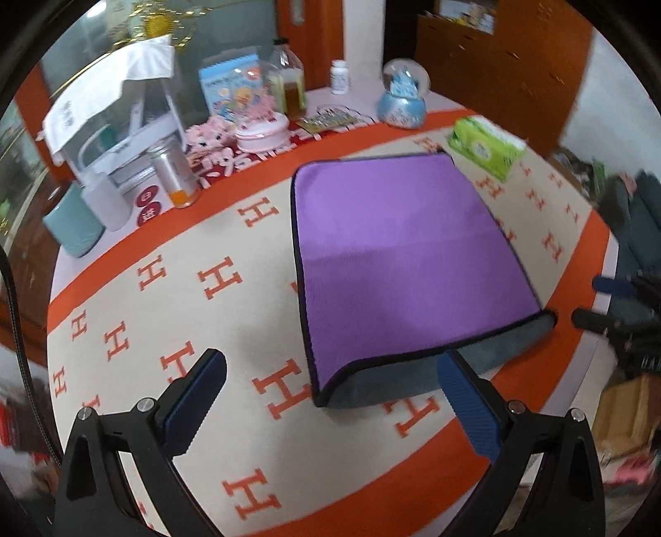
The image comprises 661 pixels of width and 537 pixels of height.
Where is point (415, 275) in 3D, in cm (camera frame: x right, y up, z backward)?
(9.6, 0.5, -26.8)

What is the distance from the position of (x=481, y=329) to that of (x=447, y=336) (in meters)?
0.04

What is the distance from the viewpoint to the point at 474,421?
0.233ft

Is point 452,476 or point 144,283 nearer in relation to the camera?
point 452,476

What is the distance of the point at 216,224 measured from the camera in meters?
0.32

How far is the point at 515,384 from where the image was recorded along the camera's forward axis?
202mm

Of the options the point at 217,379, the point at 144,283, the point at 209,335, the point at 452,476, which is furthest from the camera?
the point at 144,283

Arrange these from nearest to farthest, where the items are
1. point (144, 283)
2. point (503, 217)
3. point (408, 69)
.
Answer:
point (144, 283), point (503, 217), point (408, 69)

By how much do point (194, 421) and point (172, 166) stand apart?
349 mm

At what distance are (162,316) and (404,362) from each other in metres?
0.27

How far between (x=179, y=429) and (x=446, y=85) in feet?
7.60

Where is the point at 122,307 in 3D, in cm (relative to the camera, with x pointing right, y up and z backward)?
(-28.1, -3.8, -26.1)

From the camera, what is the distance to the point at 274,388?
0.714 ft

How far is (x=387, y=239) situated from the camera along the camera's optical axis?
0.29 m

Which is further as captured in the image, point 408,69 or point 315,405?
point 408,69

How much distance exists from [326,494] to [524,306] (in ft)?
0.97

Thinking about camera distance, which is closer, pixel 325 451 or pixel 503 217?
pixel 325 451

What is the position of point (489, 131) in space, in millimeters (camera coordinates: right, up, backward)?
(298, 276, -342)

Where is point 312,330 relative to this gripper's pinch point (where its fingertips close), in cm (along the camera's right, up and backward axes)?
(-1.5, -1.3, -11.1)

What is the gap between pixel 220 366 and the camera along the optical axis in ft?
0.34

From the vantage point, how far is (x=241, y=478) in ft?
0.56

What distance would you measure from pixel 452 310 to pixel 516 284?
0.11 meters

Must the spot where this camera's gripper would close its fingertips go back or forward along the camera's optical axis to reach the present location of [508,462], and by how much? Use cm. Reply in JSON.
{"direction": "back", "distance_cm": 9.0}

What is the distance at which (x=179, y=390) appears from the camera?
75 millimetres

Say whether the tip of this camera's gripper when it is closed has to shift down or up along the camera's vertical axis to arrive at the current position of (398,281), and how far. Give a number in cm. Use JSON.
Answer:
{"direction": "up", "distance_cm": 3.4}

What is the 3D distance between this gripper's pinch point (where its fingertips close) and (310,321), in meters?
0.12

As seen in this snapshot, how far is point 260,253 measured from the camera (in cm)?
29.4
